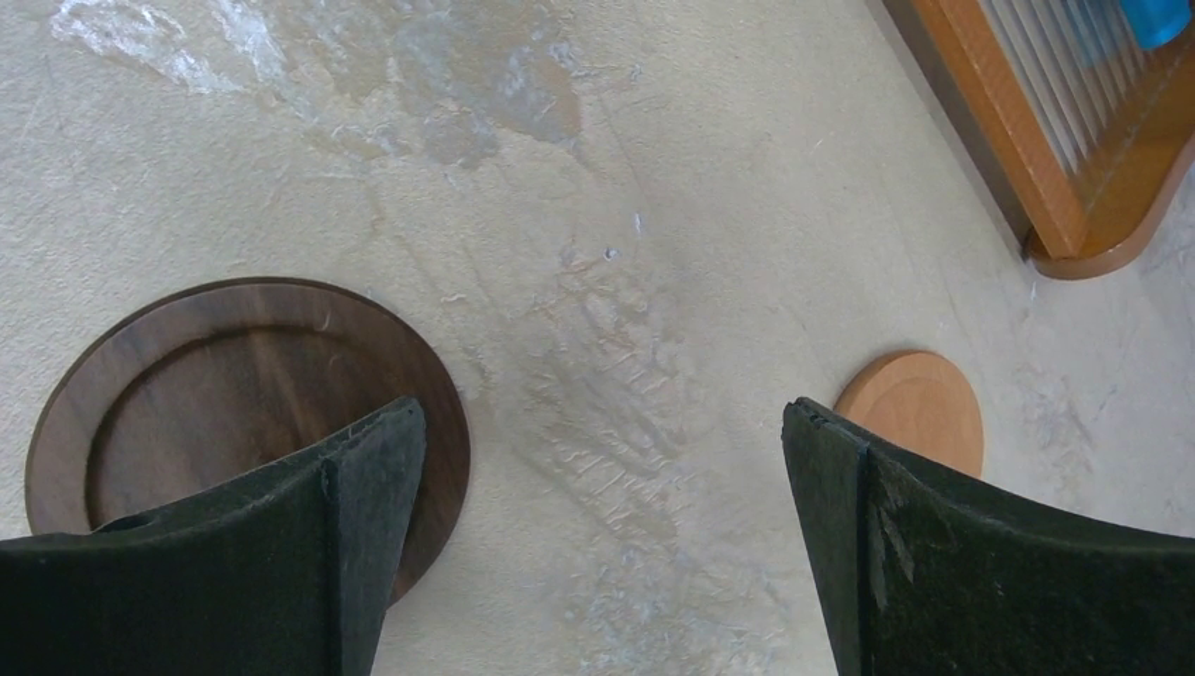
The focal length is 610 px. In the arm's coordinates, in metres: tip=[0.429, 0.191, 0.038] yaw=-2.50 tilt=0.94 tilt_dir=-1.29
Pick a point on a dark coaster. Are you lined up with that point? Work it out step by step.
Dark coaster: at (212, 395)
Going straight down, the gripper lands at: (557, 396)
Offset right in the picture ≈ -0.084 m
Offset up in the picture ≈ 0.006 m
Picture right, in the arm's axes = (cos(yaw), sin(yaw)) = (cos(-2.50), sin(-2.50)) = (-0.801, -0.598)
Picture up, in the arm's axes = (-sin(yaw), cos(yaw)) = (0.598, -0.801)
Move = offset right × picture right + offset up × picture up = -0.084 × (-0.801, -0.598) + 0.006 × (0.598, -0.801) = (0.071, 0.045) m
Goal = tip + move = (0.429, 0.191) + (0.071, 0.045) = (0.500, 0.236) m
Distance to move = √(0.071² + 0.045²) = 0.084 m
Lined up (within 0.02 m)? 0.084 ≥ 0.02, so no
